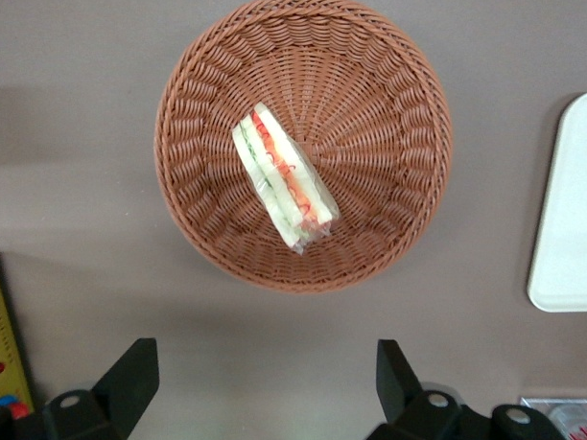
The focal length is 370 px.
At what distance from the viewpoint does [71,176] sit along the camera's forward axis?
0.435 metres

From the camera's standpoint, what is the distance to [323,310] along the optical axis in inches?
19.00

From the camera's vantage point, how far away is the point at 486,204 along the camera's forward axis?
0.433m

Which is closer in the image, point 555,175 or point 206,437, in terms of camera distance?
point 555,175

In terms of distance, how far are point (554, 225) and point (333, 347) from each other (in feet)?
1.027

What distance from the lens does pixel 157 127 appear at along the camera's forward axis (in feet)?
1.179

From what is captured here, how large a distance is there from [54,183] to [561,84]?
0.576 meters

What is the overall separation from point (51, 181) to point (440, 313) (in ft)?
1.661

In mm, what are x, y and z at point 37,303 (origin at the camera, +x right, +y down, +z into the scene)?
(-337, 110, 489)

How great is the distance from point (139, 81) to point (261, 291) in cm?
28.1

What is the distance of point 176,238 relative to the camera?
1.497 feet

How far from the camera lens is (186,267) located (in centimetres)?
46.9

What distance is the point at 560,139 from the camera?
1.305 ft

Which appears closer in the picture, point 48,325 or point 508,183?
point 508,183

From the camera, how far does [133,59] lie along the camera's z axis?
39.4 cm

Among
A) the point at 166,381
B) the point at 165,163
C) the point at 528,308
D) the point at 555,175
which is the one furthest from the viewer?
the point at 166,381

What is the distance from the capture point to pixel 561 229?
0.438 metres

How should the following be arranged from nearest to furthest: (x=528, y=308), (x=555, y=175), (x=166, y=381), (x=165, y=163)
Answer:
(x=165, y=163)
(x=555, y=175)
(x=528, y=308)
(x=166, y=381)

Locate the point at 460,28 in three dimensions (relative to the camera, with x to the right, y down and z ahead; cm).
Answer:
(17.0, -19.5, 37.6)

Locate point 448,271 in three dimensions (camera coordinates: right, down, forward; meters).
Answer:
(0.194, 0.065, 0.460)

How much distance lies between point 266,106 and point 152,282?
0.869ft

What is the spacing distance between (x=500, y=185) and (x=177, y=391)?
0.507m

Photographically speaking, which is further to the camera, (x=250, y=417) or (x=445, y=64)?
(x=250, y=417)
